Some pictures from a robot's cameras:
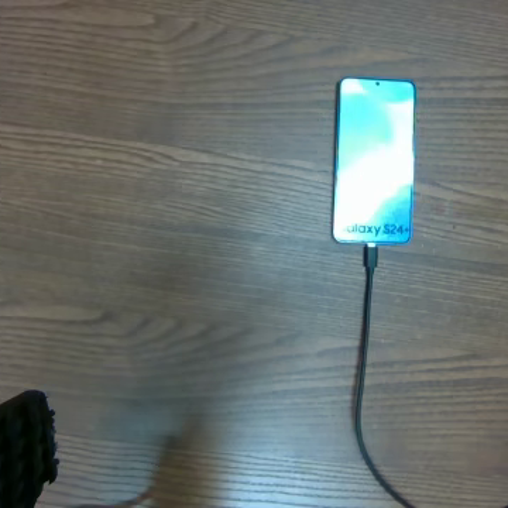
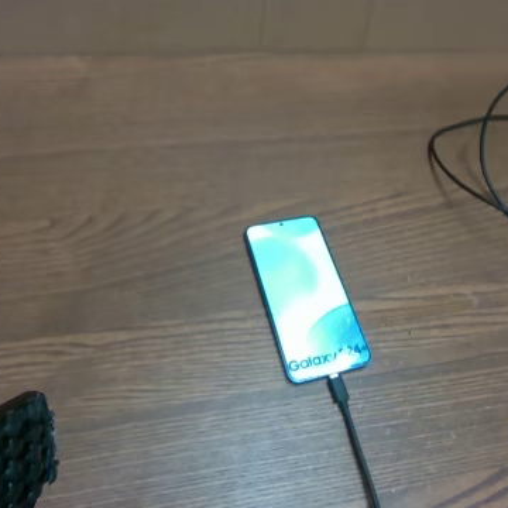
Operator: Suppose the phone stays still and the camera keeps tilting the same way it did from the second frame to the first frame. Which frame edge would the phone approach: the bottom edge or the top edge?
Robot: the top edge
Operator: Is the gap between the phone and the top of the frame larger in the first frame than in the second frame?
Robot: no
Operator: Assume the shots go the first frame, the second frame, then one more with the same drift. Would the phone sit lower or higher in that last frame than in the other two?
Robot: lower
